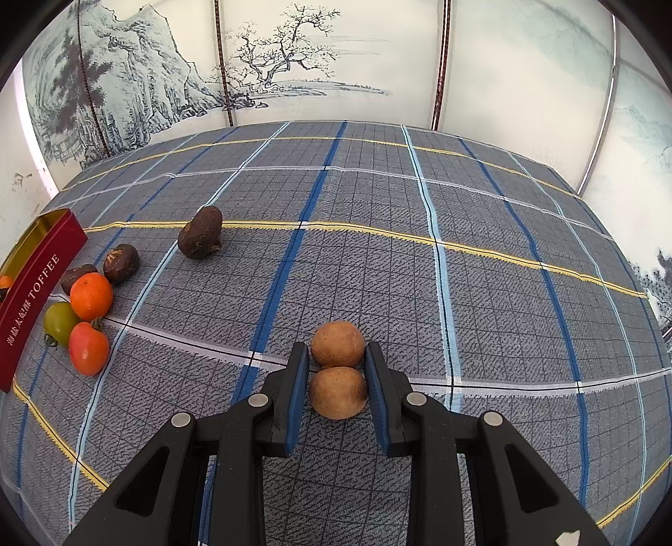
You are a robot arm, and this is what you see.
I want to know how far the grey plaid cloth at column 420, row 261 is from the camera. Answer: 169mm
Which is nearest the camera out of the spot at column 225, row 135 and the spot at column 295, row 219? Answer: The spot at column 295, row 219
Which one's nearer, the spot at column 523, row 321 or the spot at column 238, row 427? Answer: The spot at column 238, row 427
